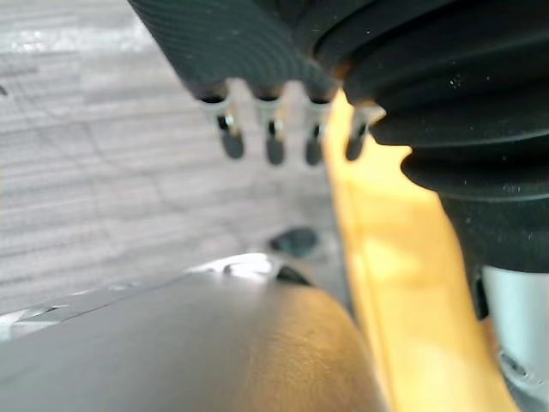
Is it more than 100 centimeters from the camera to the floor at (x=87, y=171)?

No.

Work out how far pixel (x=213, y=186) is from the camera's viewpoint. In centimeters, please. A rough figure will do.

Approximately 55 centimeters.

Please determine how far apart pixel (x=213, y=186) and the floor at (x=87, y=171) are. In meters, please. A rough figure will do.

Approximately 0.25 meters.

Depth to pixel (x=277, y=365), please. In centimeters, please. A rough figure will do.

Approximately 9 centimeters.

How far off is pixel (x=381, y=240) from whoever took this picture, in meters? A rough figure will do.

Approximately 0.37 meters.

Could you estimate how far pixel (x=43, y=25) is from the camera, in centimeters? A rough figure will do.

Approximately 54 centimeters.

